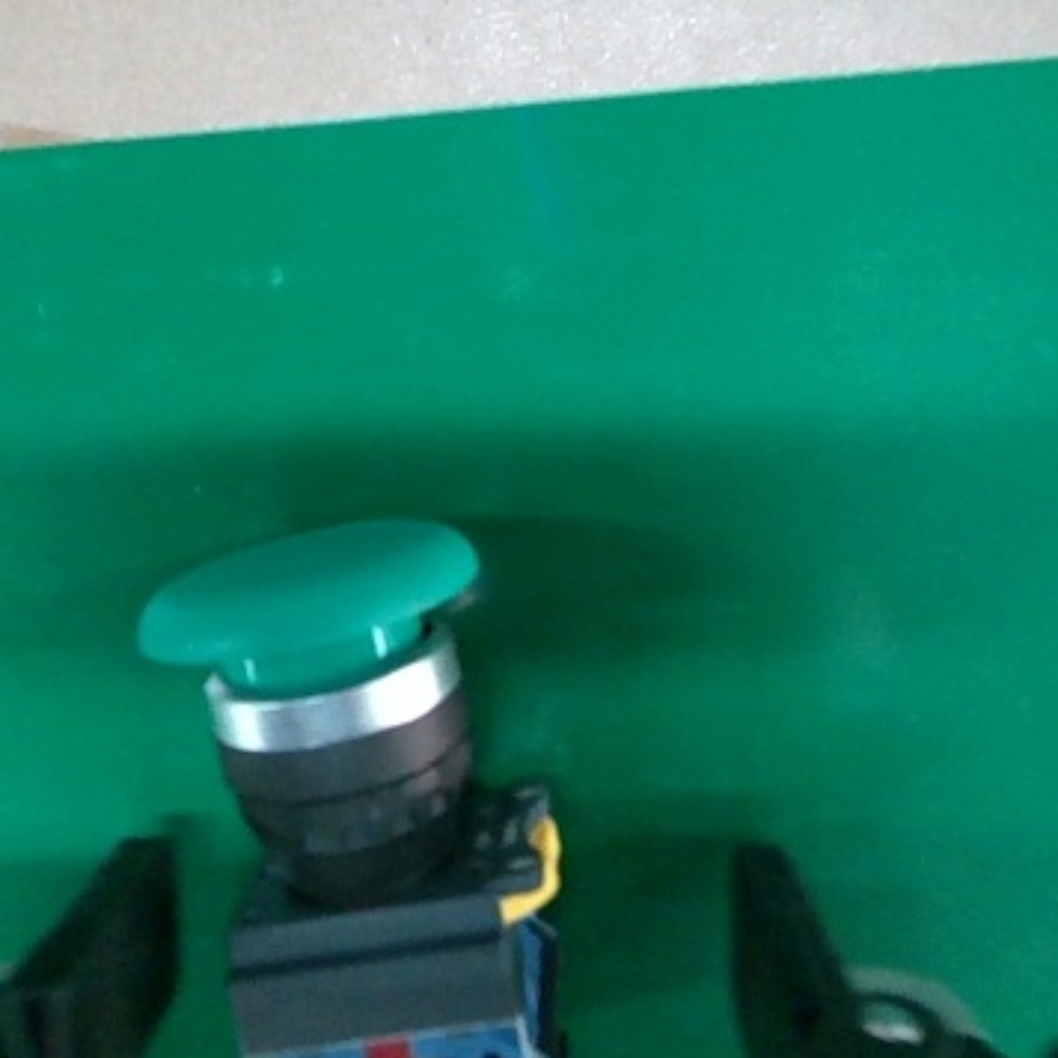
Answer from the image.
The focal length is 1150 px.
How long is the green-capped button in actual size?
approx. 4.0 cm

Checking: how far is the green-capped button from my camera right now?
approx. 12.7 cm

